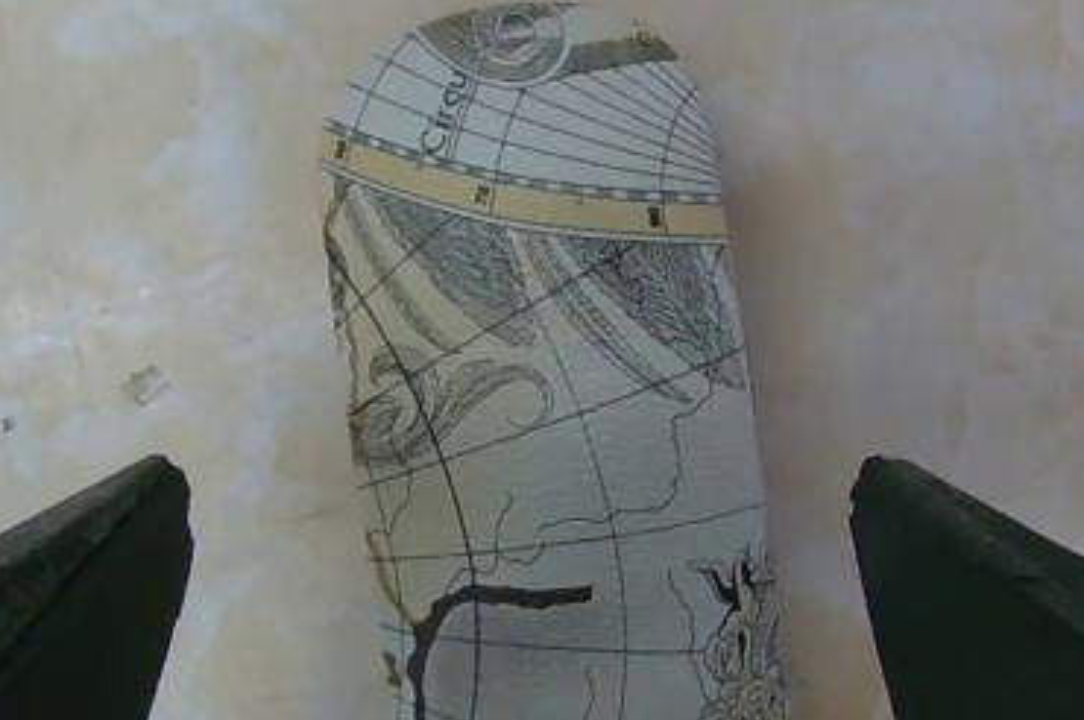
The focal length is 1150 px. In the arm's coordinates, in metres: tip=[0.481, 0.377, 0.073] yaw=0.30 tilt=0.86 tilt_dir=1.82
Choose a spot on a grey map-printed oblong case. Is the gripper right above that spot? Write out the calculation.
Grey map-printed oblong case: at (552, 440)
Going straight down, the gripper lands at: (523, 474)
Gap right in the image ≈ 0.005 m
Gap up in the image ≈ 0.005 m
Image right, in the arm's axes = (cos(yaw), sin(yaw)) = (cos(0.30), sin(0.30)) = (0.955, 0.296)
Image up, in the arm's axes = (-sin(yaw), cos(yaw)) = (-0.296, 0.955)
Move = gap right × image right + gap up × image up = 0.005 × (0.955, 0.296) + 0.005 × (-0.296, 0.955) = (0.003, 0.006) m
New position = tip + move = (0.481, 0.377) + (0.003, 0.006) = (0.484, 0.383) m
Distance to move = √(0.003² + 0.006²) = 0.007 m
Lined up (within 0.02 m)? 0.007 < 0.02, so yes
